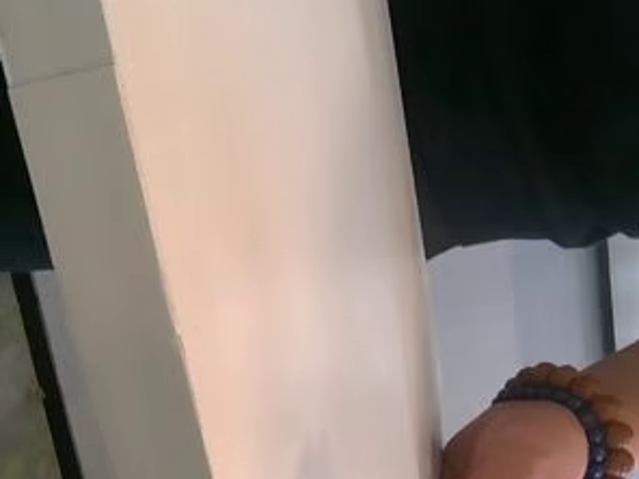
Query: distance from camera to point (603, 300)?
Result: Around 134.7 centimetres.
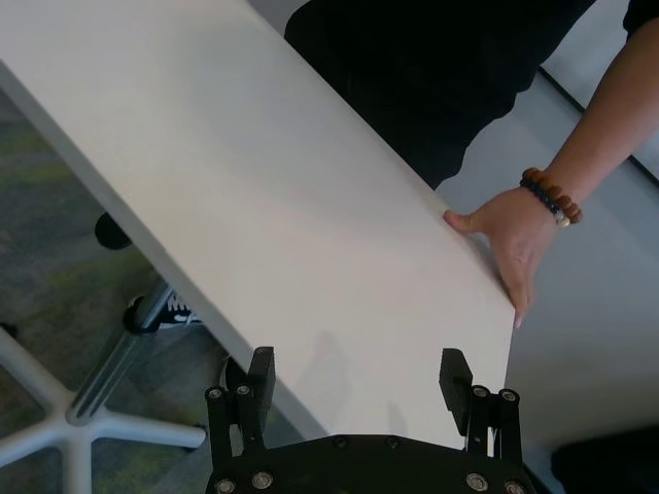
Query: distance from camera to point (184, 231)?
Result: Around 22.5 centimetres.
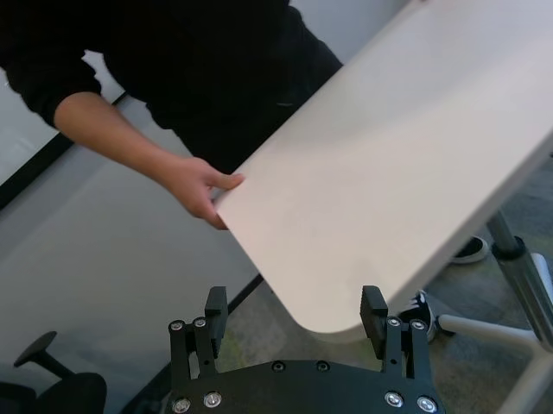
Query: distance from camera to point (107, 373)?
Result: Around 150.5 centimetres.
